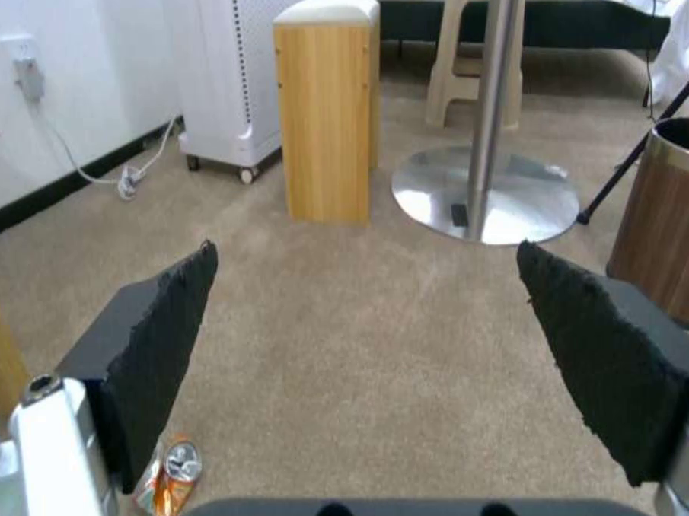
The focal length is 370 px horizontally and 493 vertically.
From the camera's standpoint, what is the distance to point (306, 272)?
92.7 centimetres

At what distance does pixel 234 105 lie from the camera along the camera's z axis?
46.20 inches

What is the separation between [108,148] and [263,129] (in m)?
0.64

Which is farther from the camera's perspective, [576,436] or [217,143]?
[217,143]

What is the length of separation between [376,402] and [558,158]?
3.698 ft

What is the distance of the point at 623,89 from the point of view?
201.7 cm

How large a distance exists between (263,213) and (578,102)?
1682mm

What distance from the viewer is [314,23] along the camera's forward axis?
877mm

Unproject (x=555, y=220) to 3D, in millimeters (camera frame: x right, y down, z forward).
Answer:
(587, -79, 1034)

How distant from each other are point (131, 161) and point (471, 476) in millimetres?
1479

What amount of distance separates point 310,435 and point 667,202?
75.2 centimetres

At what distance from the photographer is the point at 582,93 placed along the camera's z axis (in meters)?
1.98

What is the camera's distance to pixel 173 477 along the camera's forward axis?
1.742 feet

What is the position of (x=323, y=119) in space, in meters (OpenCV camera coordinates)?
(-0.055, -0.270, 0.963)

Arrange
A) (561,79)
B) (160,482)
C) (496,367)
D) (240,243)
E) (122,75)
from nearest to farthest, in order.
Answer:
1. (160,482)
2. (496,367)
3. (240,243)
4. (122,75)
5. (561,79)

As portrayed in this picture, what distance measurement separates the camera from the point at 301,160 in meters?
1.02

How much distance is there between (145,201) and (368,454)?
1.02 m

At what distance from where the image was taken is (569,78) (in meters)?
2.22

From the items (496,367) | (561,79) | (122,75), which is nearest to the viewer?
(496,367)

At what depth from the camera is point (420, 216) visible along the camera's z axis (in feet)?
3.52

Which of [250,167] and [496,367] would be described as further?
[250,167]

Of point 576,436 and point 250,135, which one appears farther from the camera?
point 250,135

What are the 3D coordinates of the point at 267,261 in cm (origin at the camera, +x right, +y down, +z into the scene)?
(-20.2, 0.7, 96.3)
